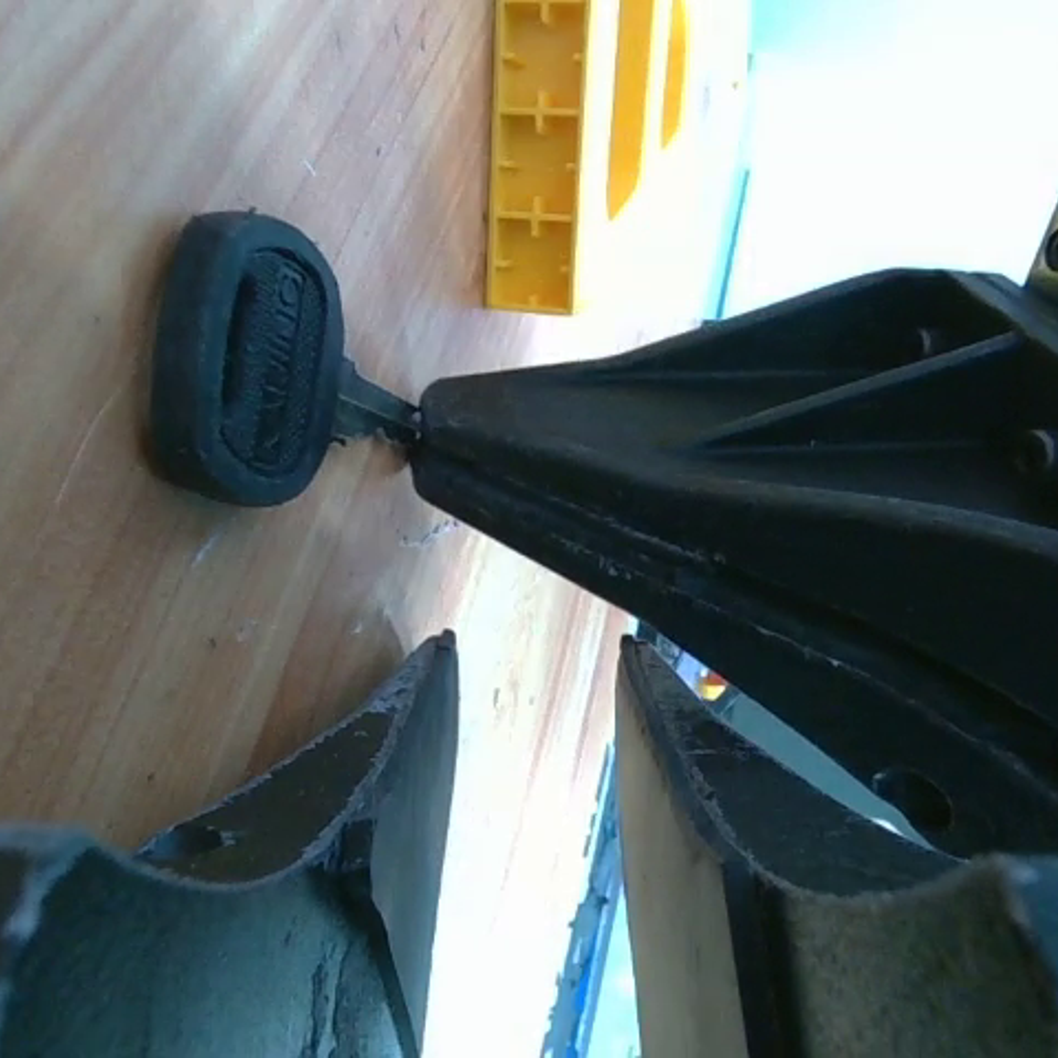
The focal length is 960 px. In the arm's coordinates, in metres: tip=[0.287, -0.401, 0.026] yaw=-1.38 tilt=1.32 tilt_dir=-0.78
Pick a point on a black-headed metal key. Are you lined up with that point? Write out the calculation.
Black-headed metal key: at (263, 395)
Spot straight below the gripper: (420, 632)
Offset right in the image ≈ -0.053 m
Offset up in the image ≈ 0.047 m
Image right, in the arm's axes = (cos(yaw), sin(yaw)) = (cos(-1.38), sin(-1.38)) = (0.190, -0.982)
Image up, in the arm's axes = (-sin(yaw), cos(yaw)) = (0.982, 0.190)
Move = offset right · image right + offset up · image up = -0.053 · (0.190, -0.982) + 0.047 · (0.982, 0.190) = (0.036, 0.061) m
Goal = tip + move = (0.287, -0.401) + (0.036, 0.061) = (0.323, -0.340) m
Length of the move = √(0.036² + 0.061²) = 0.071 m
Lined up (within 0.02 m)? 0.071 ≥ 0.02, so no
